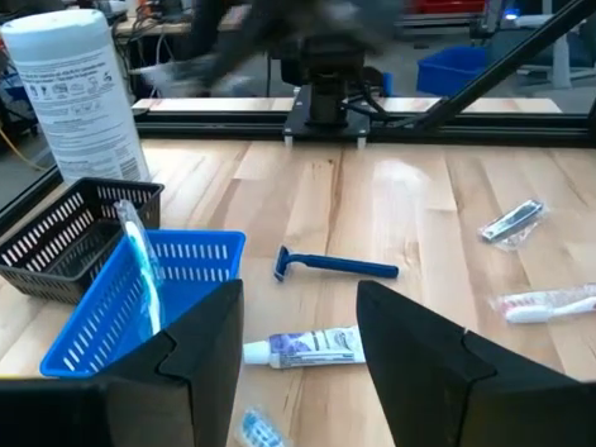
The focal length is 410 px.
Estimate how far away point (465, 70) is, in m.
2.689
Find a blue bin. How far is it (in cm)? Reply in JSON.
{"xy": [199, 253], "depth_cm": 37.4}
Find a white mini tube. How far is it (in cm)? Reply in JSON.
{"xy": [325, 347], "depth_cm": 31.0}
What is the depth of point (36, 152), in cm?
283.1
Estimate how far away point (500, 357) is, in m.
0.064
